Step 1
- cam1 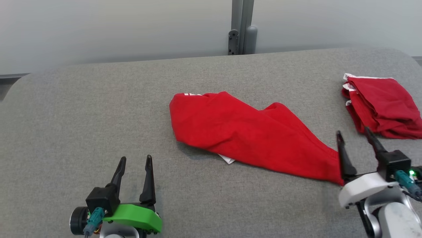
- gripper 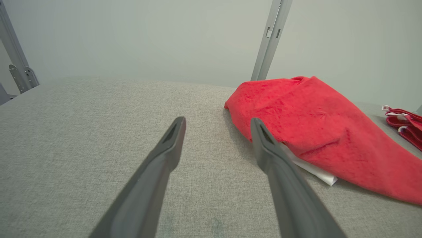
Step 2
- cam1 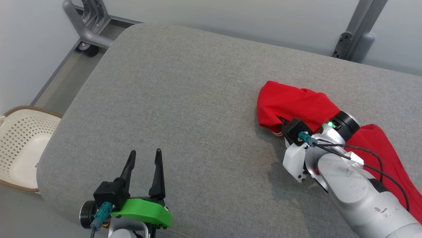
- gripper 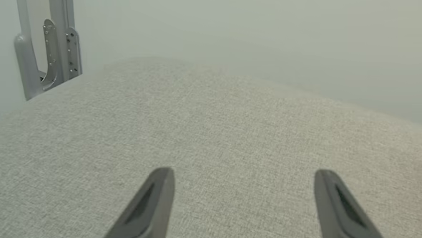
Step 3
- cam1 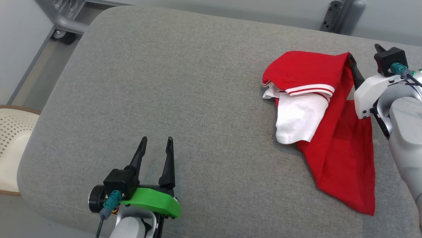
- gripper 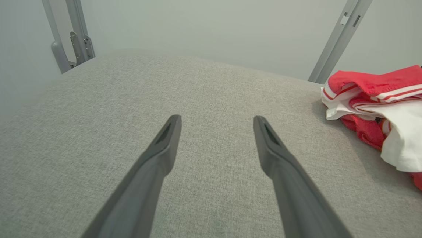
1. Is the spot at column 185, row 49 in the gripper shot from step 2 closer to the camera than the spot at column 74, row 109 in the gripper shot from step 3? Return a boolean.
false
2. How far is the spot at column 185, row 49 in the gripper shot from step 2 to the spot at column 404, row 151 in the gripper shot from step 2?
around 58.2 cm
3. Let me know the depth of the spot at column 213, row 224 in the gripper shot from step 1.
around 15.8 cm
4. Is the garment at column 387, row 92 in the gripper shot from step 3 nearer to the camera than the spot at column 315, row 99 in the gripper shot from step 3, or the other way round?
the garment at column 387, row 92 in the gripper shot from step 3
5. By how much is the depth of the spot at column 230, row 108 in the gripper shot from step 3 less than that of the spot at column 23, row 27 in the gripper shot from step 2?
52.7 cm
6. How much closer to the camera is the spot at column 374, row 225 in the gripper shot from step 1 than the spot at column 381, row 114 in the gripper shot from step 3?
4.3 cm
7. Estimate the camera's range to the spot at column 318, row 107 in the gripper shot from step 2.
around 42.6 cm
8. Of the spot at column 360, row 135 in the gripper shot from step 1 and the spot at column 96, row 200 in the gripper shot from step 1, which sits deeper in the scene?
the spot at column 360, row 135 in the gripper shot from step 1
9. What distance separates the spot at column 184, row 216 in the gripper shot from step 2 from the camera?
around 24.2 cm
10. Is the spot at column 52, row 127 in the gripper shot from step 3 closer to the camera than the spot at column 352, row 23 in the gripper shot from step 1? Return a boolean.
true
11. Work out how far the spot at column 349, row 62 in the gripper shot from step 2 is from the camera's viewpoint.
around 72.0 cm
